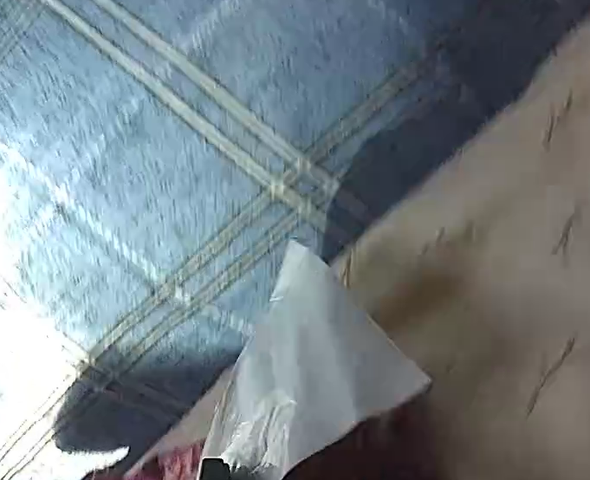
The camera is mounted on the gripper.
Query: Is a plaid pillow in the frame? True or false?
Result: true
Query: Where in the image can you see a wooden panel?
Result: not in frame
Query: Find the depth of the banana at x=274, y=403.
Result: not in frame
